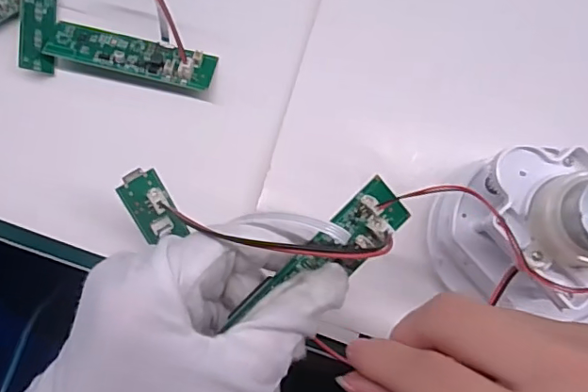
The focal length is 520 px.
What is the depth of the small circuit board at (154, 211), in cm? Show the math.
Edges: (138, 168), (177, 235)
Physical span ≈ 3.2 cm
Span in pixels = √((177 − 138)² + (235 − 168)²) = 78 px
Distance = focal length × physical span ÷ span in pixels = 520 × 3.2 ÷ 78 = 21.3 cm
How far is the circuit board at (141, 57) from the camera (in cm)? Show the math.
Edges: (48, 39), (212, 76)
Physical span ≈ 8.2 cm
Span in pixels = √((212 − 48)² + (76 − 39)²) = 168 px
Distance = focal length × physical span ÷ span in pixels = 520 × 8.2 ÷ 168 = 25.4 cm
